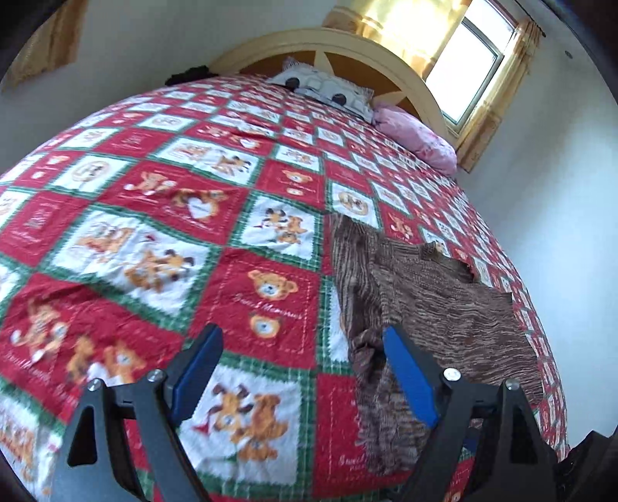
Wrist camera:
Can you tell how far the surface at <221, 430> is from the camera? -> Looks like 11 cm.
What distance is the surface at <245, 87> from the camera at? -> That's 71 cm.
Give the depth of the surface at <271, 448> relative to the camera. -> That's 11 cm.
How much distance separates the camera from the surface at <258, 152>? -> Maybe 34 cm.
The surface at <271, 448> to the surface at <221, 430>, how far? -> Somewhere around 3 cm.
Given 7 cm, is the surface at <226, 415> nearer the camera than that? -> no
